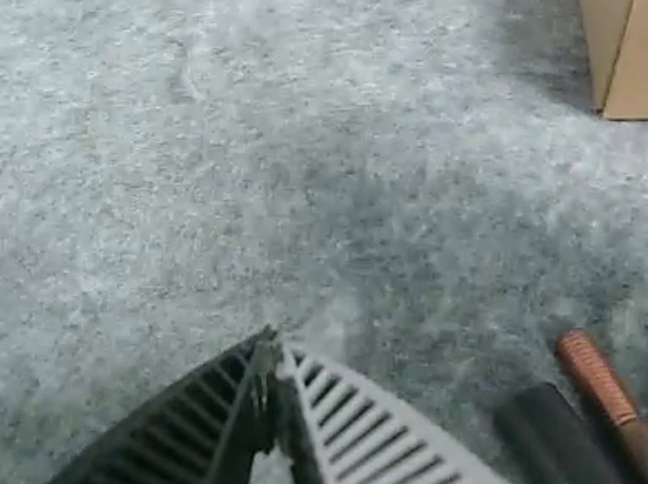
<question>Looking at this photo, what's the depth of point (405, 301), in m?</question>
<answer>about 0.211 m</answer>
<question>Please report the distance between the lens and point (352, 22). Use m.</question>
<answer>about 0.288 m</answer>
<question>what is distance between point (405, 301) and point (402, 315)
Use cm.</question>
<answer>about 0.4 cm</answer>
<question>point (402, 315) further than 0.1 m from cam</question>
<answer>yes</answer>
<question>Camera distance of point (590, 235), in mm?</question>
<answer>about 217 mm</answer>
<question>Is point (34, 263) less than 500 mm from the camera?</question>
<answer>yes</answer>
